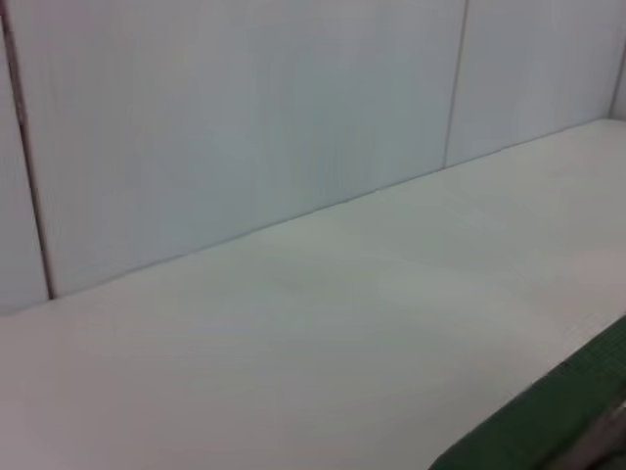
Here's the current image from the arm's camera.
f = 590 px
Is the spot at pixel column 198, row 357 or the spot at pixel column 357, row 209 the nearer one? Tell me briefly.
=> That would be the spot at pixel column 198, row 357.
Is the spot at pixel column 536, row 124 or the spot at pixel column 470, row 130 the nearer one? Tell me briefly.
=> That would be the spot at pixel column 470, row 130.
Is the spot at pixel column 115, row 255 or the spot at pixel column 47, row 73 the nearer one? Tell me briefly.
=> That would be the spot at pixel column 47, row 73.
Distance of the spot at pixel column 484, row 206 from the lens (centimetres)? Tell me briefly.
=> Close to 52.1 cm.
